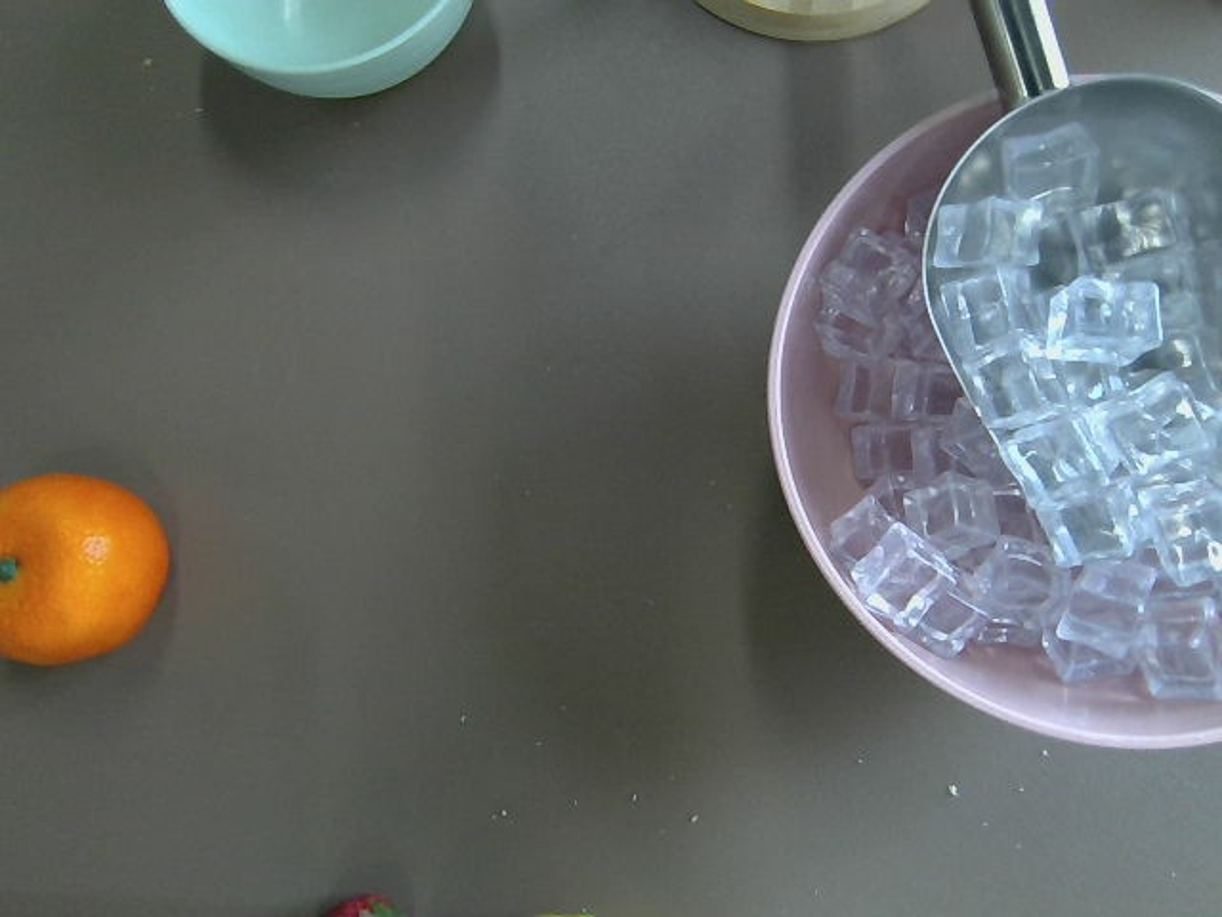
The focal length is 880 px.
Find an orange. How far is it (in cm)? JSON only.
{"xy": [83, 543], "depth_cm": 32.2}
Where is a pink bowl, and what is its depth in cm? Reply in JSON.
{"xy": [1012, 686], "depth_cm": 28.3}
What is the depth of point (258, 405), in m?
0.38
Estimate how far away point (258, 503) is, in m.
0.37
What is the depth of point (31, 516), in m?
0.32
